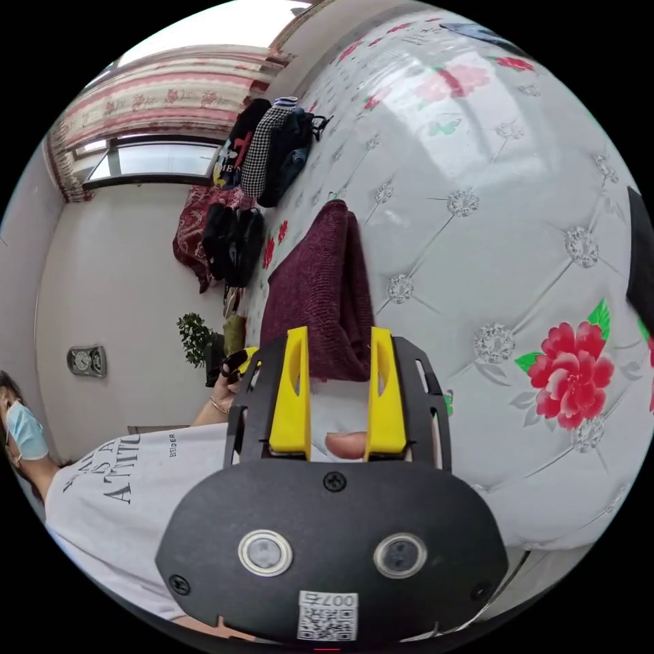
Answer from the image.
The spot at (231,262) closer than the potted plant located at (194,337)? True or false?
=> True
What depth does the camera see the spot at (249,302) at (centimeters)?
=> 125.8 centimeters
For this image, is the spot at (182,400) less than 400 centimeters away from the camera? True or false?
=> True
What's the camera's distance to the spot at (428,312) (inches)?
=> 8.7 inches
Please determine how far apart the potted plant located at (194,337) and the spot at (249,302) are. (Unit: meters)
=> 0.825 meters
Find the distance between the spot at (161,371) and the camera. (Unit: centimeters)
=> 169.0 centimeters
